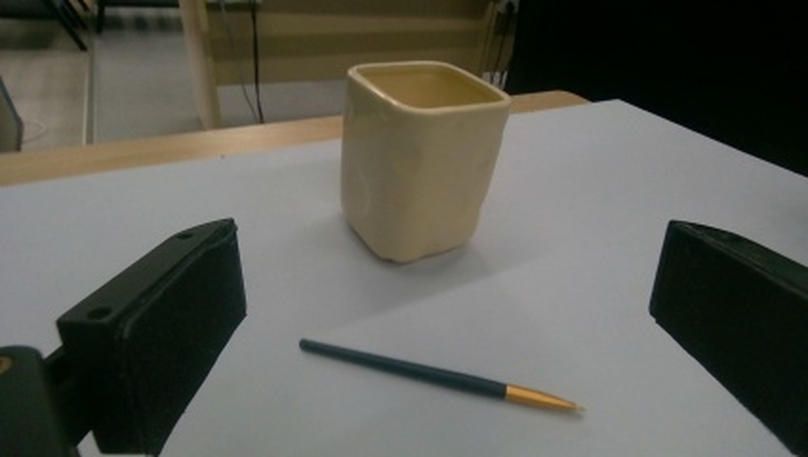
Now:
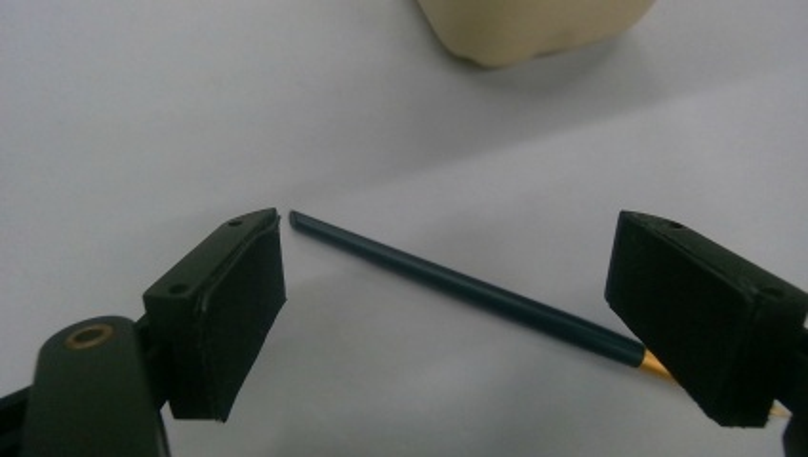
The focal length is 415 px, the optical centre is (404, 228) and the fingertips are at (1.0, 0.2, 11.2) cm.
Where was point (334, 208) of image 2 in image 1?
[326, 336]
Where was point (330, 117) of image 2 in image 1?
[315, 290]
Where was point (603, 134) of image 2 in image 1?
[467, 291]
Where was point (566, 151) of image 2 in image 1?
[450, 300]
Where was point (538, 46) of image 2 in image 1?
[424, 249]
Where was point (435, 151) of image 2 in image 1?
[378, 305]
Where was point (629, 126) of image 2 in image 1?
[480, 286]
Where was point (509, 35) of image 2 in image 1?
[409, 243]
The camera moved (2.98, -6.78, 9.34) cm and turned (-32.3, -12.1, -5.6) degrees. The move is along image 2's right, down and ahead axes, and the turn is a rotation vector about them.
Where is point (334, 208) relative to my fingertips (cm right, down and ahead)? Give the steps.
Same point in image 1: (326, 336)
Lens distortion: small
With the camera's turn undone = (326, 336) rotated by (32.3, 12.1, 5.6) degrees = (418, 91)
Shift in y = 91 − 208 = -117 px
Pixels from centre = 91 − 228 = -137 px
Depth = (focal length × move down − pixels from centre × move ahead) ÷ shift = (415 × (-6.78) − (-137) × 9.34) ÷ (-117) = (-2813.7 − (-1279.58)) ÷ (-117) = -1534.12 ÷ (-117) = 13.1 cm
Right of the camera = (x − centre x) × depth ÷ focal length = (334 − 404) × 13.1 ÷ 415 = -2.2 cm
Down from the camera = (y − centre y) × depth ÷ focal length = (208 − 228) × 13.1 ÷ 415 = -0.6 cm
Offset = (right, down, depth) − fingertips = (-2.2, -0.6, 13.1) − (1.0, 0.2, 11.2) = (-3.2, -0.8, 1.9) cm
Between the fingers? no
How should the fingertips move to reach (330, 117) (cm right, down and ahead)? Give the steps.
Same point in image 1: (315, 290)
Lens distortion: small
With the camera's turn undone = (315, 290) rotated by (32.3, 12.1, 5.6) degrees = (409, 40)
Shift in x = 409 − 330 = 79 px
Pixels from centre = 409 − 404 = 5 px
Depth = (focal length × move right − pixels from centre × move ahead) ÷ shift = (415 × 2.98 − 5 × 9.34) ÷ 79 = (1236.7 − 46.7) ÷ 79 = 1190 ÷ 79 = 15.1 cm
Right of the camera = (x − centre x) × depth ÷ focal length = (330 − 404) × 15.1 ÷ 415 = -2.7 cm
Down from the camera = (y − centre y) × depth ÷ focal length = (117 − 228) × 15.1 ÷ 415 = -4.0 cm
Offset = (right, down, depth) − fingertips = (-2.7, -4.0, 15.1) − (1.0, 0.2, 11.2) = (-3.7, -4.2, 3.9) cm
Between the fingers? no
